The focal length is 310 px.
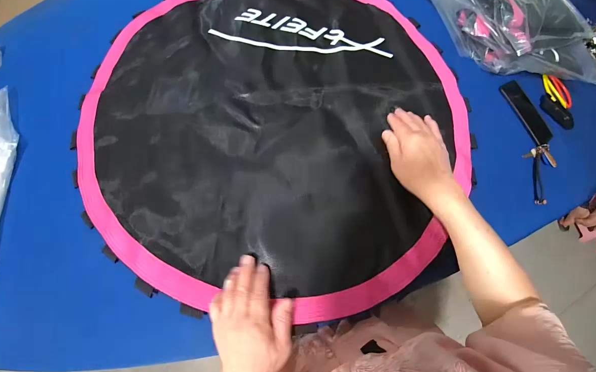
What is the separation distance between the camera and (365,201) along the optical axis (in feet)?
1.523

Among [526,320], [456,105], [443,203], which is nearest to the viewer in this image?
[526,320]

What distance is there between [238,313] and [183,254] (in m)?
0.118

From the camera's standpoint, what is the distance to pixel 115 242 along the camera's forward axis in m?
0.404

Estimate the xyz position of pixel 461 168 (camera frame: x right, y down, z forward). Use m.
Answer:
(0.271, -0.031, 0.468)

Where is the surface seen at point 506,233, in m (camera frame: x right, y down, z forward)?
(0.383, 0.089, 0.479)

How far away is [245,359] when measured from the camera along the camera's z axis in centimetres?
33.0

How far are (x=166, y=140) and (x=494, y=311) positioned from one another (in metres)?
0.551

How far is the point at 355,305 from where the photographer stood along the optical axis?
404 mm

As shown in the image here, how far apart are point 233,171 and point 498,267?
1.299 ft

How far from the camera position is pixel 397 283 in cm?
41.1

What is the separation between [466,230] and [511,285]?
100mm

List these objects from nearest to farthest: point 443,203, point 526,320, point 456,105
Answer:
point 526,320 → point 443,203 → point 456,105

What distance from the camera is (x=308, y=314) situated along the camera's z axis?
39.4cm

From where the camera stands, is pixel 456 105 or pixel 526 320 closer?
pixel 526 320

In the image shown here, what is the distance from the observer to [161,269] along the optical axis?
39.6 centimetres

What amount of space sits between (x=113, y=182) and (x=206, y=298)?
24.3 centimetres

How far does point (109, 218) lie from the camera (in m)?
0.418

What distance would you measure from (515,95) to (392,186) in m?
0.454

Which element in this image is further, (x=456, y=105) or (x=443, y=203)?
(x=456, y=105)

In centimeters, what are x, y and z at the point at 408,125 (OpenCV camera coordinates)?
(16.8, -9.4, 45.2)

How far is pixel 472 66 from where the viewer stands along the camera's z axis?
59.0 cm
